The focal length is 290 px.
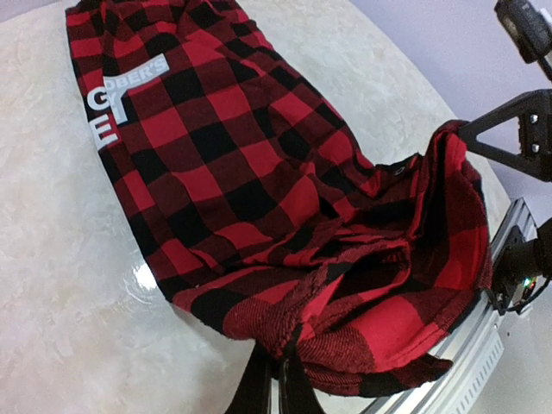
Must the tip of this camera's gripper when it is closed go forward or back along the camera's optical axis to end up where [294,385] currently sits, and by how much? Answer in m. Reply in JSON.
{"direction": "back", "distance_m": 0.026}

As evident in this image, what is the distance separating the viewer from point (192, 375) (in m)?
0.207

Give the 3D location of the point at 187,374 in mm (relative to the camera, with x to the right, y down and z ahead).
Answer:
(-71, 141, 206)

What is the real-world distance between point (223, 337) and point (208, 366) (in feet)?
0.096

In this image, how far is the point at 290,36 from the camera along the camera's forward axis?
0.424m

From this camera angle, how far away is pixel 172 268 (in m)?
0.232

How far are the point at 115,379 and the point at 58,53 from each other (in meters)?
0.389

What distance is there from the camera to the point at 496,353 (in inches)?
12.20

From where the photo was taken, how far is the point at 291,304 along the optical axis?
0.281 ft

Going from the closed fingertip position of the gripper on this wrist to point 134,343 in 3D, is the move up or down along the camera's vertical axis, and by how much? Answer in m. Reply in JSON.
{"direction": "down", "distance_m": 0.062}

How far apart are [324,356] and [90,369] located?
20.7cm

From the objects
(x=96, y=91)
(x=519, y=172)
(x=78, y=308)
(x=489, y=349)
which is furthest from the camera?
(x=519, y=172)

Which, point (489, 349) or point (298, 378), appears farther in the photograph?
point (489, 349)

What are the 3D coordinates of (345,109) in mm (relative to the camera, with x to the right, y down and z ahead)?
(100, -129, 388)

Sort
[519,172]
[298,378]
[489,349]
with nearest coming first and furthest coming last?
[298,378]
[489,349]
[519,172]

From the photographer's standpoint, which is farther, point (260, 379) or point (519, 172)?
point (519, 172)

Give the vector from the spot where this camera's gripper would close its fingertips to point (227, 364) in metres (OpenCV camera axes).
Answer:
(-0.040, 0.083, 0.127)

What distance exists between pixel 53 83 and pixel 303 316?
0.374m

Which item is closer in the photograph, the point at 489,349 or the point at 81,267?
the point at 81,267

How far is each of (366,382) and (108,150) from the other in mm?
278

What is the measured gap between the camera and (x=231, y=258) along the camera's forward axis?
24.3cm

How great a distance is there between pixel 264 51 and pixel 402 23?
440mm

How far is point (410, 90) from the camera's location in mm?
477

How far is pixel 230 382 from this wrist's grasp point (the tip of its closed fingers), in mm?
161

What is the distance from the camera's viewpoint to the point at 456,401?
262mm

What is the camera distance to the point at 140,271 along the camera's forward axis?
22.8 cm

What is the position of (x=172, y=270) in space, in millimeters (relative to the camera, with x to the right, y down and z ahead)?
(-85, 57, 231)
